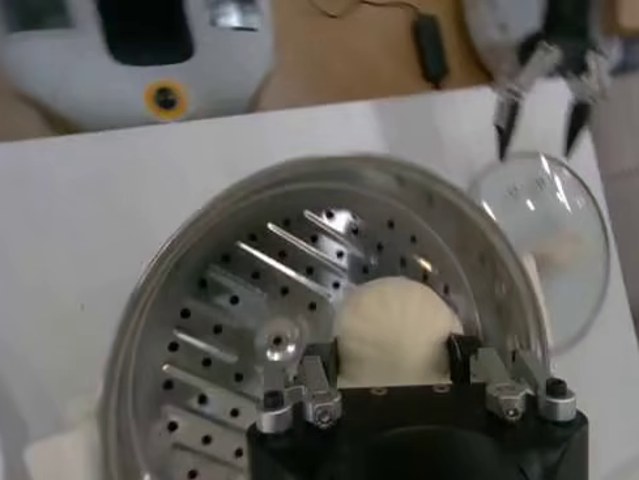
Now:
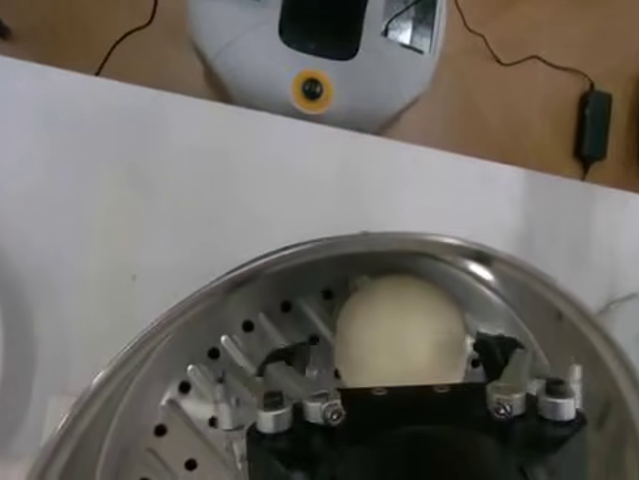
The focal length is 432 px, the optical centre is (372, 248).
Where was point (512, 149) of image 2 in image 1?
[371, 91]
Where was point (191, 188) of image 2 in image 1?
[100, 213]
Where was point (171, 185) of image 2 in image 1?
[80, 216]
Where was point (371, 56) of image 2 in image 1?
[209, 49]
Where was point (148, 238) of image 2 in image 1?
[80, 268]
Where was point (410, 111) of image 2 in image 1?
[267, 88]
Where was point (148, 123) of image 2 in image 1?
[34, 171]
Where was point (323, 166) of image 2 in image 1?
[206, 154]
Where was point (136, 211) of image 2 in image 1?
[58, 249]
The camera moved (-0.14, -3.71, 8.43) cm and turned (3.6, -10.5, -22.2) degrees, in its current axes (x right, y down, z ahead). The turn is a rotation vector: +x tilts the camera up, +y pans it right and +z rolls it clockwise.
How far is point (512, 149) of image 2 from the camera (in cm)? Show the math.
Same point in image 1: (371, 91)
Lens distortion: small
Without the rotation = (371, 91) rotated by (-3.6, 10.5, 22.2) degrees = (504, 143)
Disparity in x = 504 - 512 = -8 px, too small to triangulate
Depth: about 128.3 cm
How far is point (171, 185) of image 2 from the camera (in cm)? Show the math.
Same point in image 1: (80, 216)
Lens distortion: small
Without the rotation = (80, 216) rotated by (-3.6, 10.5, 22.2) degrees = (208, 162)
Disparity in x = 208 - 171 = 37 px
Pixels from centre = 208 - 372 = -164 px
Depth = (focal length * move right - pixels from centre * move ahead) / disparity = (432 * (-0.14) - (-164) * 8.43) / 37 = (-60.48 - (-1382.52)) / 37 = 1322.04 / 37 = 35.7 cm
